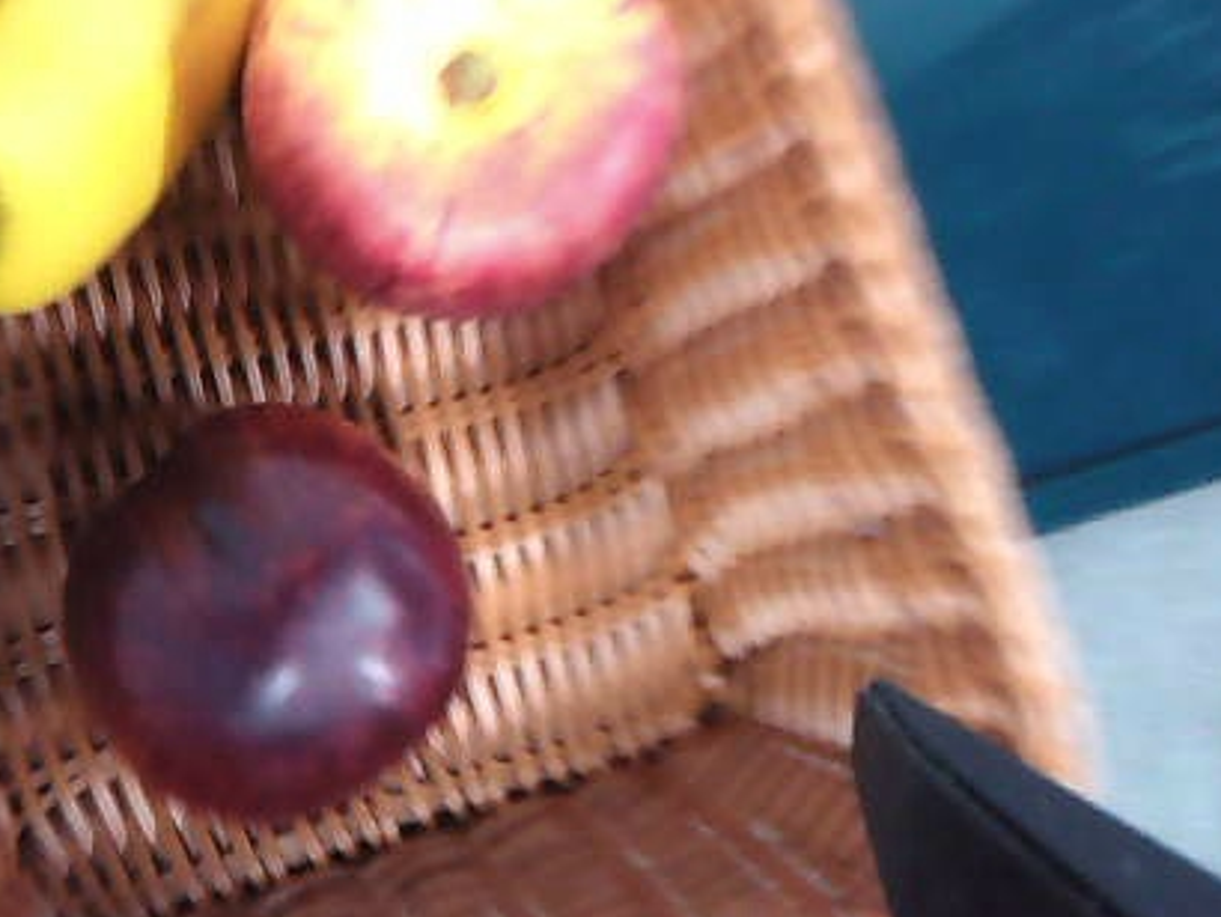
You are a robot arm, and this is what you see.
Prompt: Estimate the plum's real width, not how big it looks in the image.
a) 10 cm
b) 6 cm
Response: b) 6 cm

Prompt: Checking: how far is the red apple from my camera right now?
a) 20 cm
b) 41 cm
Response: a) 20 cm

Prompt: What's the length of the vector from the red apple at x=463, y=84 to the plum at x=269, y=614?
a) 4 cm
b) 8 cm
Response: b) 8 cm

